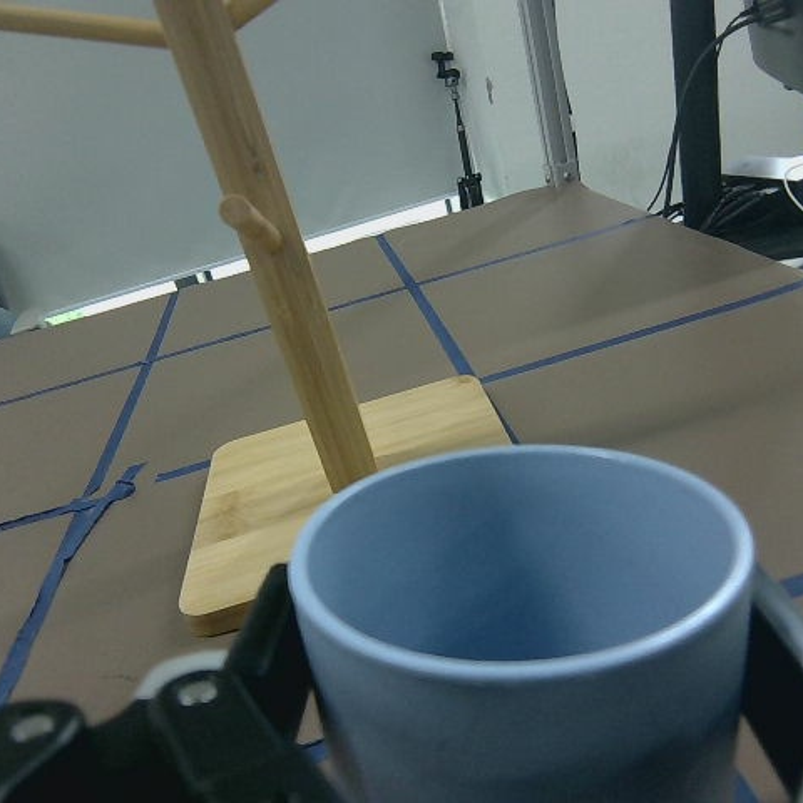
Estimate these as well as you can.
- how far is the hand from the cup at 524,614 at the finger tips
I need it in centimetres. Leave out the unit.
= 1.1
